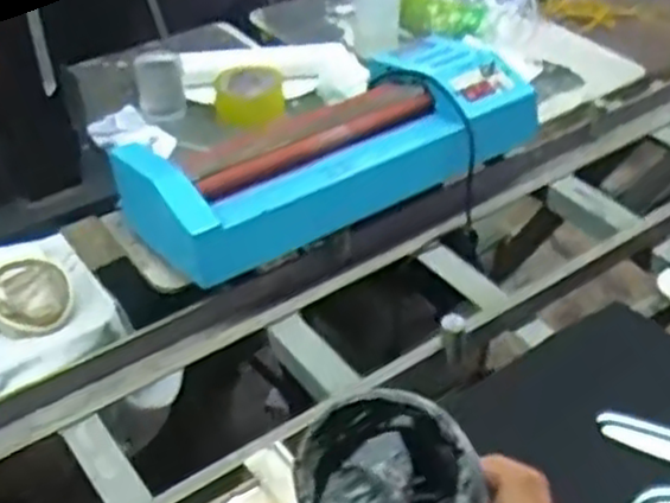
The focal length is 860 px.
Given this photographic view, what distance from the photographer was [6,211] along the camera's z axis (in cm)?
102.8

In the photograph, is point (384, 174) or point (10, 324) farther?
point (384, 174)

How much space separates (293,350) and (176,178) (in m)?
0.222

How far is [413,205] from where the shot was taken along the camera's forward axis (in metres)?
1.028

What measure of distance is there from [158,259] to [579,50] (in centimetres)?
73.7

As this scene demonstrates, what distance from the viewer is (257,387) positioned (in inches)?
72.26

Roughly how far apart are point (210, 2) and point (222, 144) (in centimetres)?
166.9

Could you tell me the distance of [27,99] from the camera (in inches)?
41.52

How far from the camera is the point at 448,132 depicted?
1.040 meters

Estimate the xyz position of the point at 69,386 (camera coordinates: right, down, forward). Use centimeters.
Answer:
(-28.1, 14.2, 90.3)

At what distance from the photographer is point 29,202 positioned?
104.5 cm

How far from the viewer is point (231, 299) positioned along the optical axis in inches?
38.40

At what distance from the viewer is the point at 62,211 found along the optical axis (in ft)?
3.466

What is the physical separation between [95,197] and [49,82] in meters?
0.163

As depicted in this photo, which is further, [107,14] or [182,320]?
[107,14]

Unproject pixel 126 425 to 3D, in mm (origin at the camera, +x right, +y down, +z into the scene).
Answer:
(-237, 197, 969)

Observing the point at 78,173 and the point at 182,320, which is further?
the point at 78,173

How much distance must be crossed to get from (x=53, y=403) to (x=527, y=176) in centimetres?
63.6

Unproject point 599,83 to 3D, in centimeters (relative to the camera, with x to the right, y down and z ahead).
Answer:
(39.2, -24.9, 127.5)

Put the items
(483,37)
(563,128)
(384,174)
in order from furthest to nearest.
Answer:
(483,37), (563,128), (384,174)

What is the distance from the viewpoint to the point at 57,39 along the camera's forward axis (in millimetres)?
1876

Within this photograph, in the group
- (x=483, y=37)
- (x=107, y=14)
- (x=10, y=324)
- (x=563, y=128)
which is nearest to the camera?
(x=10, y=324)

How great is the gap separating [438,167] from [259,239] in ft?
0.841
